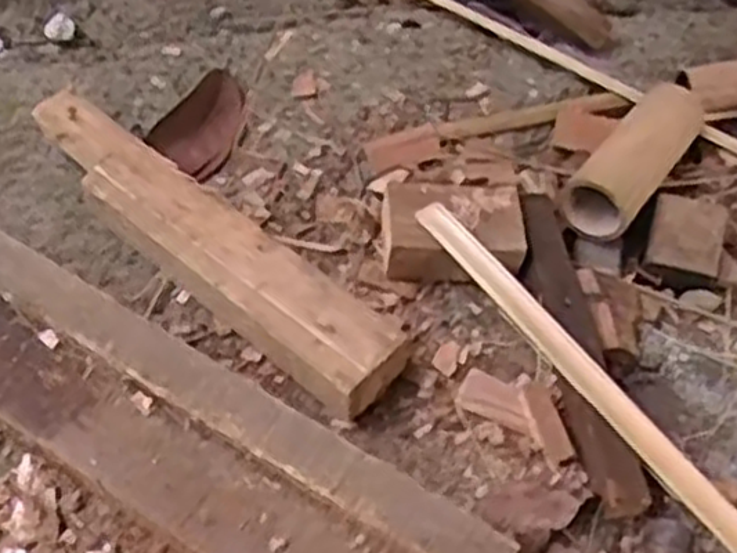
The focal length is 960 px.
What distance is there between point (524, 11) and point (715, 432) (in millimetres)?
395

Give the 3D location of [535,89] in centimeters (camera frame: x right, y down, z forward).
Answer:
(14.0, -15.7, 80.2)

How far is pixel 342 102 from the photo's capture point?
0.801 m

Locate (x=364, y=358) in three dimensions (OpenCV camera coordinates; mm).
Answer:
(-3, 52, 611)

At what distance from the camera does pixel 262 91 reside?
80.2cm

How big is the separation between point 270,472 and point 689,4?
0.586 meters

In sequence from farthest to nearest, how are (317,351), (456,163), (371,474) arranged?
(456,163), (317,351), (371,474)

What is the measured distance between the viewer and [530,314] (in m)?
0.633

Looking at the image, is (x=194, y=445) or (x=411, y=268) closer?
(x=194, y=445)

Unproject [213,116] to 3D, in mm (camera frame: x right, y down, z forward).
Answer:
(-125, -129, 778)

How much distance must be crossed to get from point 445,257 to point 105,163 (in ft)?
0.839

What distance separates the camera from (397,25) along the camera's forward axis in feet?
2.796

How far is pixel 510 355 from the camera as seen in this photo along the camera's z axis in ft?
2.180

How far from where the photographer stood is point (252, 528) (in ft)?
1.809

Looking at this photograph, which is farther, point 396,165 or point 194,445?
point 396,165

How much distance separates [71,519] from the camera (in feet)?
1.970

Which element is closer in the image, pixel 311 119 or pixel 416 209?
pixel 416 209

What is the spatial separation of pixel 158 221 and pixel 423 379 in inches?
8.45

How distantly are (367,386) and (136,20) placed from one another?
0.454m

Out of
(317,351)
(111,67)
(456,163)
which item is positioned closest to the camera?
(317,351)

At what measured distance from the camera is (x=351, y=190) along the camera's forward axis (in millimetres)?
742

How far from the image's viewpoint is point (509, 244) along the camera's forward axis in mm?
671

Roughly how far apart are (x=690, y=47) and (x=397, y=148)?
290 mm
